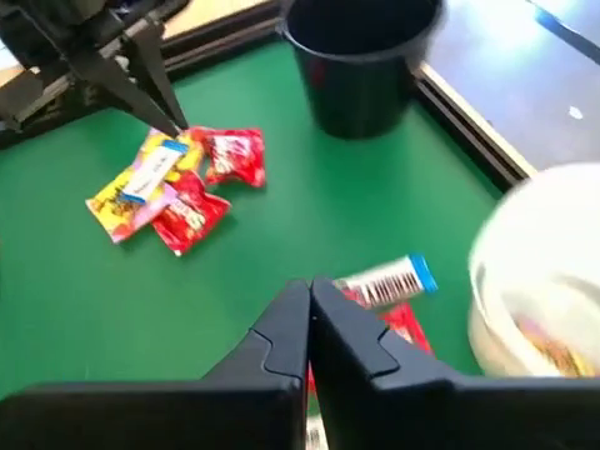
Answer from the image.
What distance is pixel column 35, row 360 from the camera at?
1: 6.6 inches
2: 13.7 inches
2
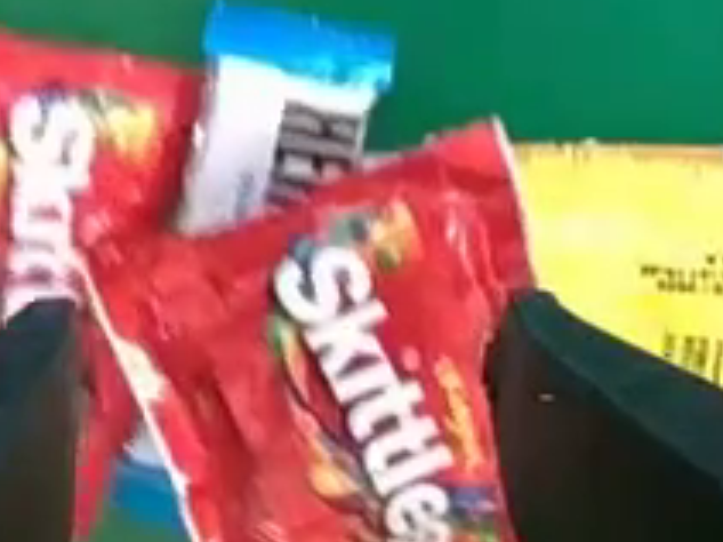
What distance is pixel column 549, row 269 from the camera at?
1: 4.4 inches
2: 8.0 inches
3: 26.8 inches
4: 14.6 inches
2
